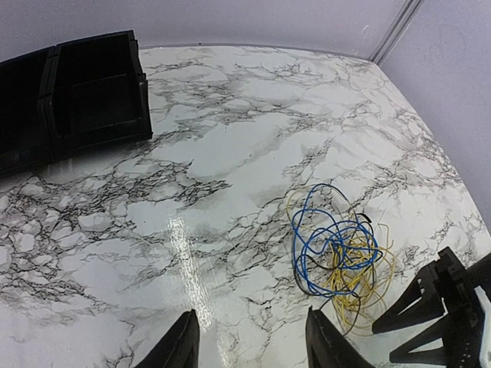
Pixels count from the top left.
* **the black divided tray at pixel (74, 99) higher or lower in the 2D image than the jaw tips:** higher
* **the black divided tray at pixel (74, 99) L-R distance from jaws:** 27 cm to the left
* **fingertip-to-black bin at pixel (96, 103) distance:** 37 cm
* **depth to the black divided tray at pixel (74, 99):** 31 cm
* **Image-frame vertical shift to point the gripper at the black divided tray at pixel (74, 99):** up
